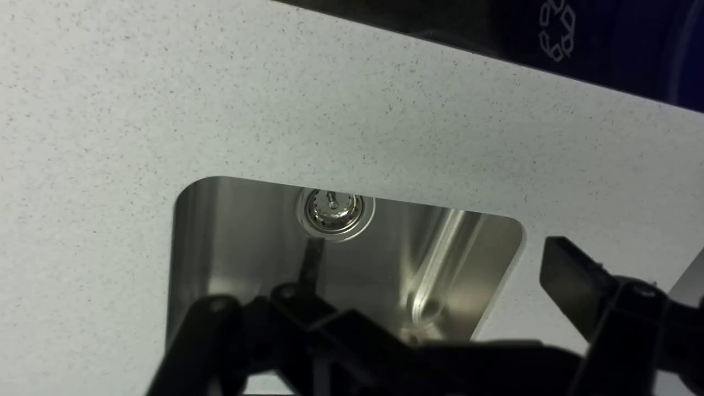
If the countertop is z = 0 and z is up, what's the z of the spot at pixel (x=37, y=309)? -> 0.000m.
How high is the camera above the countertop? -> 0.342m.
